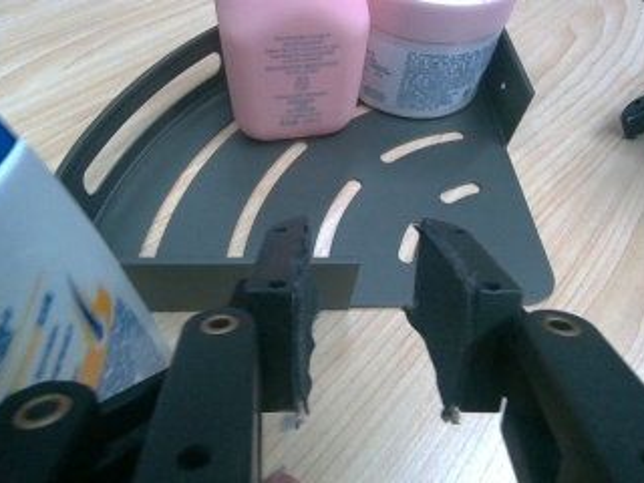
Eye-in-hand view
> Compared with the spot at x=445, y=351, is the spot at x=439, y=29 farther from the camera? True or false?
true
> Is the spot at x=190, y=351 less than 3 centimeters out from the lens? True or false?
false
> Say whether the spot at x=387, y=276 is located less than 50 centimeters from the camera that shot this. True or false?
true
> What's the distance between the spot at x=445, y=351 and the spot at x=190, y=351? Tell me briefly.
Estimated: 4.9 centimeters.
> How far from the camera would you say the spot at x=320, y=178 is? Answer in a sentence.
The depth is 23.6 centimeters.
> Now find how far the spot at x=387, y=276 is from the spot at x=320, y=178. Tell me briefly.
Just about 6.7 centimeters.
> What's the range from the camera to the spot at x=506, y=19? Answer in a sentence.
I'd say 23.1 centimeters.
